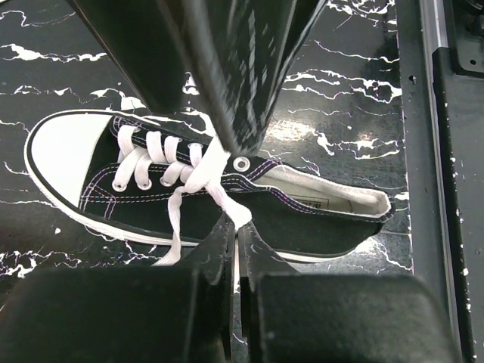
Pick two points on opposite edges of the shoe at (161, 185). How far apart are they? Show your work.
Real size ~ 24.1 cm
Opposite edges: (25, 147), (358, 242)
Size in pixels = sqrt((358 - 25)**2 + (242 - 147)**2) = 346 px
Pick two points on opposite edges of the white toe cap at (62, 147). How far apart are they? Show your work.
Real size ~ 5.5 cm
Opposite edges: (48, 186), (76, 113)
Size in pixels = sqrt((76 - 48)**2 + (186 - 113)**2) = 78 px
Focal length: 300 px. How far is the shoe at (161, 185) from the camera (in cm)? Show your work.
Depth = focal length * real size / size in pixels = 300 * 24.1 / 346 = 20.9 cm
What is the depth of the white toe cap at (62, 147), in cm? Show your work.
Depth = focal length * real size / size in pixels = 300 * 5.5 / 78 = 21.2 cm
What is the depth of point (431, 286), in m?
0.24
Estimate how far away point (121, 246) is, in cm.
22.9
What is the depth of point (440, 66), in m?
0.30
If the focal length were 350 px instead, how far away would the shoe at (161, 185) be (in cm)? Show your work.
Depth = focal length * real size / size in pixels = 350 * 24.1 / 346 = 24.4 cm
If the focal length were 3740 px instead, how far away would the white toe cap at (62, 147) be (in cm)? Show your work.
Depth = focal length * real size / size in pixels = 3740 * 5.5 / 78 = 263.7 cm
